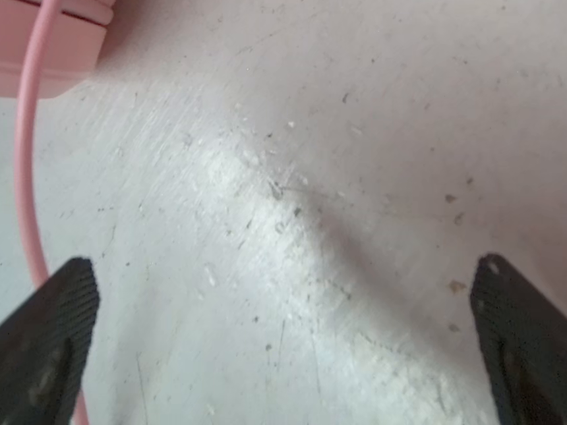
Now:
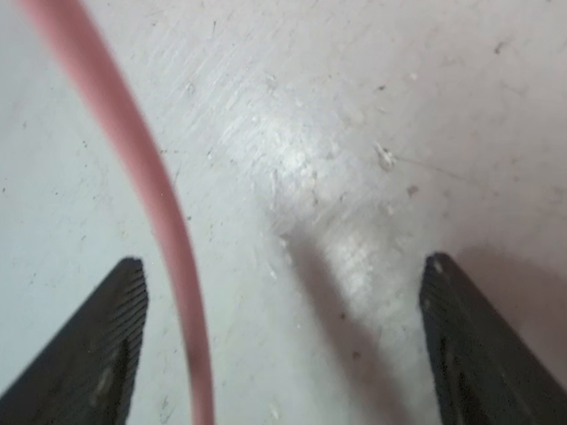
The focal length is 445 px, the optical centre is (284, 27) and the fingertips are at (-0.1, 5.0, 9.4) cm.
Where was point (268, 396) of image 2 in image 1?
[204, 398]
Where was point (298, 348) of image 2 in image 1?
[224, 353]
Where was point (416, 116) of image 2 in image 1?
[295, 155]
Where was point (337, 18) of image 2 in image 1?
[233, 84]
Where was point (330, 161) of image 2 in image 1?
[237, 197]
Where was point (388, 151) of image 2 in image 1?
[278, 184]
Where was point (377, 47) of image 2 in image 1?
[264, 104]
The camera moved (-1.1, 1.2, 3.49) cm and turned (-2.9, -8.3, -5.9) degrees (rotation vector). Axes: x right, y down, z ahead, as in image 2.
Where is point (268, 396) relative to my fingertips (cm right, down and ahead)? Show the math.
Same point in image 1: (204, 398)
Lens distortion: small
Corrected for the turn = (204, 398) rotated by (2.9, 8.3, 5.9) degrees = (237, 348)
Parallax in y = 348 − 396 = -48 px
Pixels from centre = 348 − 27 = 321 px
Depth = (focal length × move down − pixels from centre × move ahead) ÷ parallax = (445 × 1.2 − 321 × 3.49) ÷ (-48) = (534 − 1120.29) ÷ (-48) = -586.29 ÷ (-48) = 12.2 cm
Right of the camera ≈ -0.4 cm
Down from the camera ≈ 9.5 cm
Offset = (right, down, depth) − fingertips = (-0.4, 9.5, 12.2) − (-0.1, 5.0, 9.4) = (-0.3, 4.5, 2.8) cm
Between the fingers? no
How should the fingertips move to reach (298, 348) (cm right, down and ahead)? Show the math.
Same point in image 1: (224, 353)
Lens distortion: small, but non-square pixels can throw off triangulation
Depth ≈ 11.3 cm
Right of the camera ≈ 0.4 cm
Down from the camera ≈ 7.7 cm
Offset = (right, down, depth) − fingertips = (0.4, 7.7, 11.3) − (-0.1, 5.0, 9.4) = (0.5, 2.7, 1.9) cm
Between the fingers? no
